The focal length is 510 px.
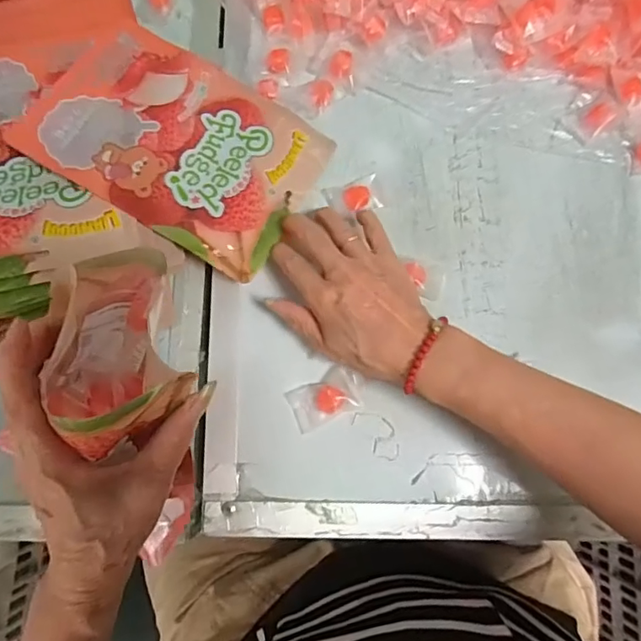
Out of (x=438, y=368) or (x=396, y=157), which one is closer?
(x=438, y=368)

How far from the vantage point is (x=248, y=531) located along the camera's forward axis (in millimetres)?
387

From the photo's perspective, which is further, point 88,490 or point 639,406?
point 639,406

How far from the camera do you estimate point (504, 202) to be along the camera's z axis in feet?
1.428

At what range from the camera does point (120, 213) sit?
38.5 centimetres

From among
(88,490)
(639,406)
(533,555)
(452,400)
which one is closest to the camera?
(88,490)

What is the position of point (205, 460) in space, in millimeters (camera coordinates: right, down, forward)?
(-89, 107, 396)

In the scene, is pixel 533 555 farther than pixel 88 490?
Yes

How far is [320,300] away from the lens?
1.184 ft

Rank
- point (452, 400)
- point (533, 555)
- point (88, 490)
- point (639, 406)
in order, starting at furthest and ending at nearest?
point (533, 555) > point (639, 406) > point (452, 400) > point (88, 490)

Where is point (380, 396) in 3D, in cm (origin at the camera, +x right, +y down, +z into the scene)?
(4.6, 5.9, 40.2)

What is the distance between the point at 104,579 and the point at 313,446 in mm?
168

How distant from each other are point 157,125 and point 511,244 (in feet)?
1.011

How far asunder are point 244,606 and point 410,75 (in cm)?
50.1

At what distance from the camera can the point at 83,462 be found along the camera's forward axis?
25.5 centimetres

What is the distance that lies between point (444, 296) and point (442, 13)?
252mm

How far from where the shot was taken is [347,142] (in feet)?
1.455

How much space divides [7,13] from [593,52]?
1.708 feet

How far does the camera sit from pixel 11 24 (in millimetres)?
440

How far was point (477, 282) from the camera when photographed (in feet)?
1.384

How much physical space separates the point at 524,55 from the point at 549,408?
321mm

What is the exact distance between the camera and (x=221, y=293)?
0.421 metres

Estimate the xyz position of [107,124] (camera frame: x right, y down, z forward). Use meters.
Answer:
(-0.170, -0.157, 0.400)
